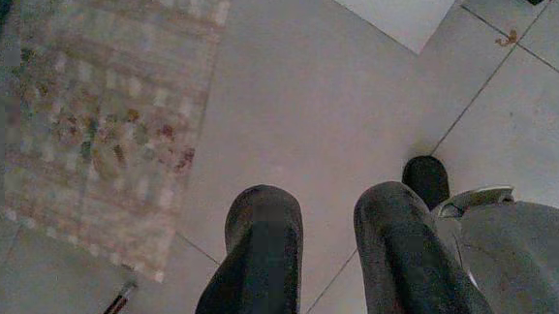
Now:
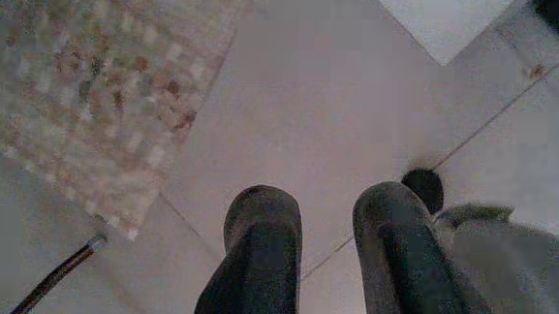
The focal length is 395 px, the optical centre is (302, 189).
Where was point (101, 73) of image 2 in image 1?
[98, 131]
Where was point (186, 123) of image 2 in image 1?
[187, 161]
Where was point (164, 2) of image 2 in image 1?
[141, 52]
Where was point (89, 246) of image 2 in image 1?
[122, 296]
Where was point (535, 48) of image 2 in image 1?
[504, 16]
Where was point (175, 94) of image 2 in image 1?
[171, 136]
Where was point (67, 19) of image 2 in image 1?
[56, 89]
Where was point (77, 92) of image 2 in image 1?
[80, 154]
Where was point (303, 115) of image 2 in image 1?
[295, 130]
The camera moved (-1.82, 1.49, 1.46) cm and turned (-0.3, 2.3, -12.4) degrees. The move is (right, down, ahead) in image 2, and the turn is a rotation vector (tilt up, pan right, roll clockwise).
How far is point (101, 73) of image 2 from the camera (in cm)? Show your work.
Match in image 1: (98, 131)
Lens distortion: small
With the camera's turn undone = (98, 131) rotated by (0.3, -2.3, 12.4) degrees = (95, 82)
Parallax in y = 82 − 73 = 9 px, too small to triangulate
Depth by eye ≈ 71.6 cm
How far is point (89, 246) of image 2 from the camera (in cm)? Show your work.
Match in image 1: (122, 296)
Lens distortion: small
With the camera's turn undone = (122, 296) rotated by (0.3, -2.3, 12.4) degrees = (84, 252)
Parallax in y = 252 − 246 = 6 px, too small to triangulate
Depth by eye ≈ 74.4 cm
